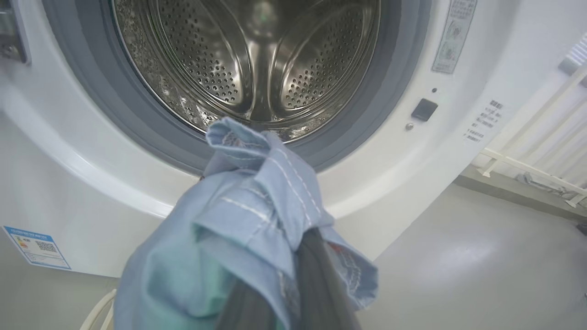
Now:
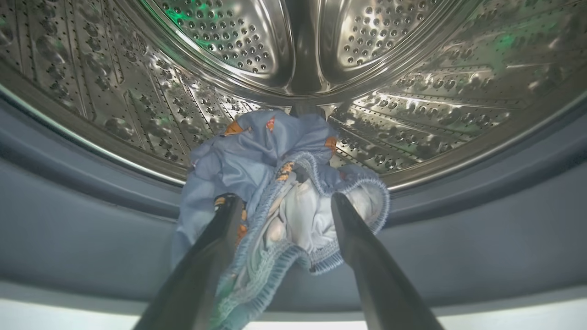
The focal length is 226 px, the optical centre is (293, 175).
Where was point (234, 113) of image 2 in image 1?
[207, 120]
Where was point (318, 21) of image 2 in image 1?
[270, 77]
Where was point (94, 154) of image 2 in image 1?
[145, 87]
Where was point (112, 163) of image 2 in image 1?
[150, 95]
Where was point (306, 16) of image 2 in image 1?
[263, 73]
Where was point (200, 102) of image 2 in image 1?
[186, 109]
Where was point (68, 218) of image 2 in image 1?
[135, 99]
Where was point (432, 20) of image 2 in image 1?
[335, 88]
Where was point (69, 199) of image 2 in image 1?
[136, 94]
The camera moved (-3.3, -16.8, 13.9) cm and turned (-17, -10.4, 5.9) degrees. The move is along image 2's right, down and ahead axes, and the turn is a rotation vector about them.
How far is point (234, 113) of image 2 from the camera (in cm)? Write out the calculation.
In image 1: (207, 120)
Lens distortion: small
With the camera's turn undone = (207, 120) rotated by (17, 10.4, -5.9) degrees = (235, 55)
Parallax in y = 55 − 113 = -58 px
Pixels from centre = 55 − 175 = -120 px
Depth = (focal length × move down − pixels from centre × move ahead) ÷ parallax = (226 × (-16.8) − (-120) × 13.9) ÷ (-58) = (-3796.8 − (-1668)) ÷ (-58) = -2128.8 ÷ (-58) = 36.7 cm
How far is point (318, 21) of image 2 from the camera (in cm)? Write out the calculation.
In image 1: (270, 77)
Lens distortion: small
With the camera's turn undone = (270, 77) rotated by (17, 10.4, -5.9) degrees = (295, -15)
Parallax in y = -15 − 21 = -36 px
Pixels from centre = -15 − 175 = -190 px
Depth = (focal length × move down − pixels from centre × move ahead) ÷ parallax = (226 × (-16.8) − (-190) × 13.9) ÷ (-36) = (-3796.8 − (-2641)) ÷ (-36) = -1155.8 ÷ (-36) = 32.1 cm
